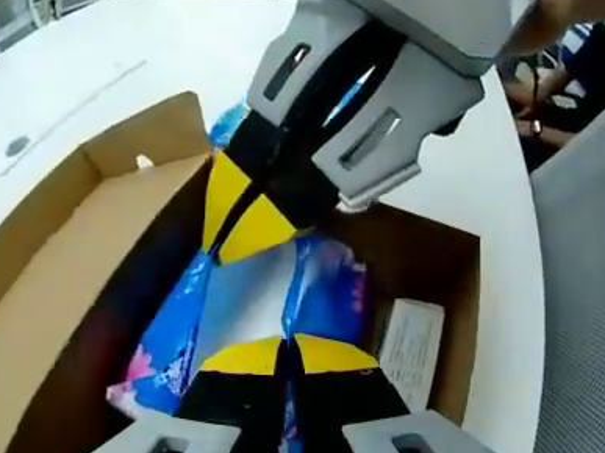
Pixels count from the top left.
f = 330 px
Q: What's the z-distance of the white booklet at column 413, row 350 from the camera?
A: 14.2 centimetres
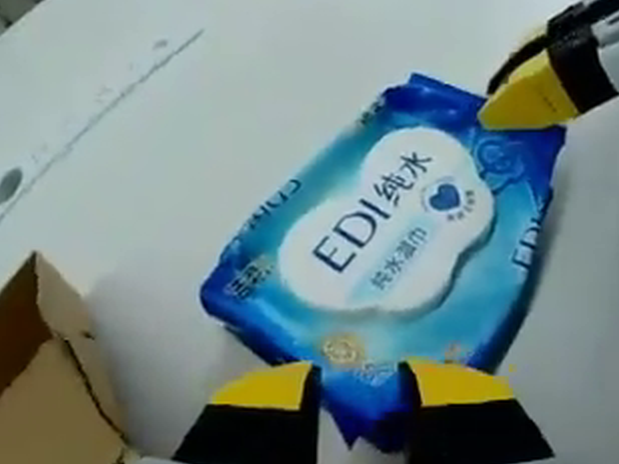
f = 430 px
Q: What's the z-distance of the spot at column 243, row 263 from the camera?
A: 18.9 centimetres
